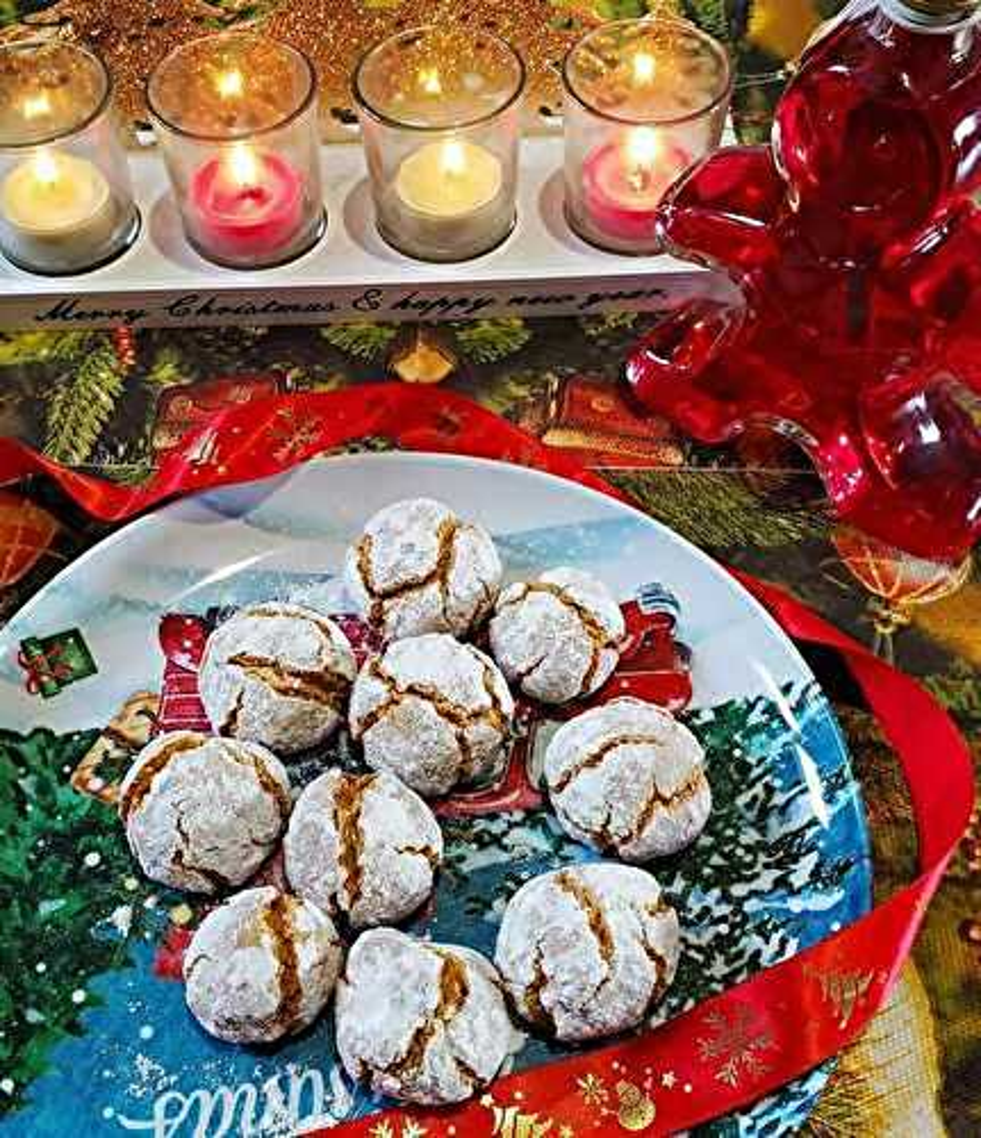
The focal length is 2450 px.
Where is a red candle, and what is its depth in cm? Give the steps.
Location: (246, 203)
Opposite edges: (196, 221), (301, 183)
Size in the image = √((301 − 196)² + (221 − 183)²) = 112 px
Physical size ≈ 3.3 cm
Depth = focal length × physical size ÷ size in the image = 2450 × 3.3 ÷ 112 = 72.2 cm
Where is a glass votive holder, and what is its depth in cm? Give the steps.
Location: (242, 146)
Opposite edges: (217, 35), (267, 267)
Size in the image = √((267 − 217)² + (267 − 35)²) = 237 px
Physical size ≈ 7.1 cm
Depth = focal length × physical size ÷ size in the image = 2450 × 7.1 ÷ 237 = 73.4 cm
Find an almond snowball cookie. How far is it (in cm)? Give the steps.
Location: (588, 950)
Opposite edges: (513, 1000), (663, 900)
Size in the image = √((663 − 513)² + (1000 − 900)²) = 180 px
Physical size ≈ 4.4 cm
Depth = focal length × physical size ÷ size in the image = 2450 × 4.4 ÷ 180 = 59.9 cm
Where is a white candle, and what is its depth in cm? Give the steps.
Location: (449, 201)
Opposite edges: (413, 253), (485, 149)
Size in the image = √((485 − 413)² + (253 − 149)²) = 126 px
Physical size ≈ 3.8 cm
Depth = focal length × physical size ÷ size in the image = 2450 × 3.8 ÷ 126 = 73.9 cm
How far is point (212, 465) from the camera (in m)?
0.688
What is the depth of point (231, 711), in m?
0.639
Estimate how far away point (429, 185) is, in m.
0.731
